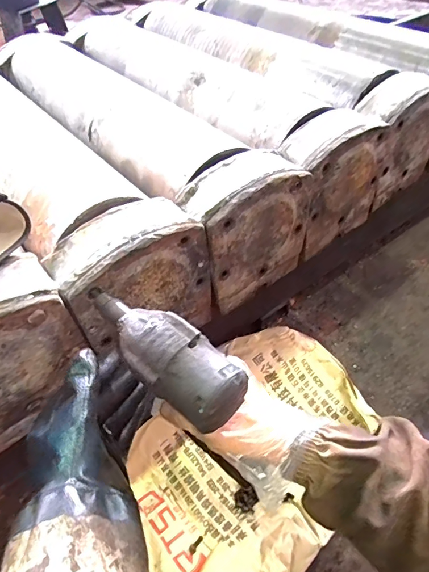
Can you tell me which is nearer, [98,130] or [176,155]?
[176,155]

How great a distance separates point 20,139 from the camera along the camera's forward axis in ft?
1.989

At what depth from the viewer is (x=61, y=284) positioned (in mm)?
395

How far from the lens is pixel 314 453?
34.1cm

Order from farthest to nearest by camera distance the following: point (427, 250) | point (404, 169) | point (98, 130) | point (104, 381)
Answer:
point (427, 250) → point (404, 169) → point (98, 130) → point (104, 381)

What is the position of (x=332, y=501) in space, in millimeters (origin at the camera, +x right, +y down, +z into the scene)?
(98, 181, 345)

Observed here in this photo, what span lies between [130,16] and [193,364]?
947 mm

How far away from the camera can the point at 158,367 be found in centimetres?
32.0

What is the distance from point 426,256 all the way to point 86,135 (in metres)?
1.056

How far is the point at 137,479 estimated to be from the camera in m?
0.785

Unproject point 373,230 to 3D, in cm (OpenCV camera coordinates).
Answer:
(48.1, -16.9, 124.7)

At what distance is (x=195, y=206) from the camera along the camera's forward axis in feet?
1.499

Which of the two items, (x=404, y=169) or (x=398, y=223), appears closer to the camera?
(x=404, y=169)

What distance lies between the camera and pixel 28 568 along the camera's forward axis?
0.260 meters

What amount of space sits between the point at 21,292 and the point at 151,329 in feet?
0.431

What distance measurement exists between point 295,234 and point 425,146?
0.329 meters

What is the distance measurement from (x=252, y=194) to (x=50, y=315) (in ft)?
0.797

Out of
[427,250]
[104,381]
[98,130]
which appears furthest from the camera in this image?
[427,250]

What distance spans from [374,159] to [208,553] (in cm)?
70.3

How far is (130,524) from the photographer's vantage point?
31.3 centimetres

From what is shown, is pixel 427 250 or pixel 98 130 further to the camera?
pixel 427 250

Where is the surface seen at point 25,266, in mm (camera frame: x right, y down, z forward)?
(-183, -18, 398)

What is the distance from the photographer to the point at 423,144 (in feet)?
2.232
